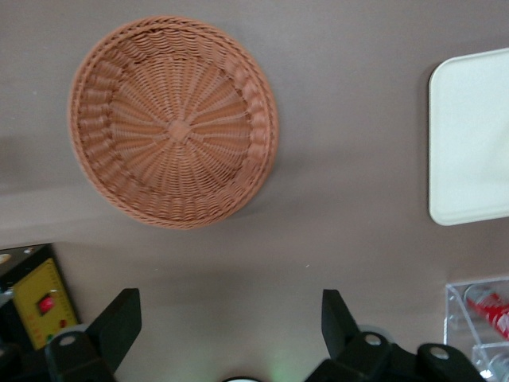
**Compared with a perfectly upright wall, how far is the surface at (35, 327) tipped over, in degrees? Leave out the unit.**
0

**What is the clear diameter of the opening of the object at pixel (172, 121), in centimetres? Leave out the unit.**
27.6

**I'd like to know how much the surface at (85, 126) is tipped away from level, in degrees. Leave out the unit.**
63

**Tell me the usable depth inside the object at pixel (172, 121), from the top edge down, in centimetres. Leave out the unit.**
4.9

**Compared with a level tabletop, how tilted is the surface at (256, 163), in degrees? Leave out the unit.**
57

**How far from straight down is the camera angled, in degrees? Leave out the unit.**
17

